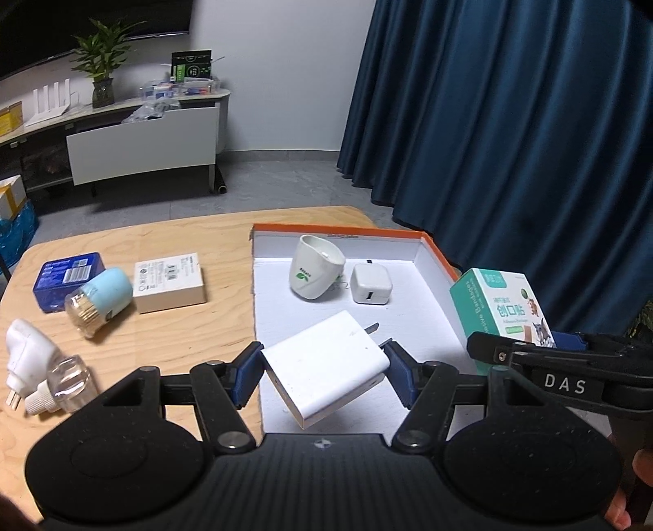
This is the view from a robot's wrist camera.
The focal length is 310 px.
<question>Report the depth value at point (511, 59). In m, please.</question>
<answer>0.650m</answer>
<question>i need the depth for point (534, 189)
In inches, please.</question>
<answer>29.1in</answer>
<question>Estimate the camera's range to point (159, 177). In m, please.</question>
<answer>1.290m</answer>
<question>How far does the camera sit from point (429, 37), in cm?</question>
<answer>90.3cm</answer>
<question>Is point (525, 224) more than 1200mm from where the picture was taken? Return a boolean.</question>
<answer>false</answer>
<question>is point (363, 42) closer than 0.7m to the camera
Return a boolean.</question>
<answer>false</answer>
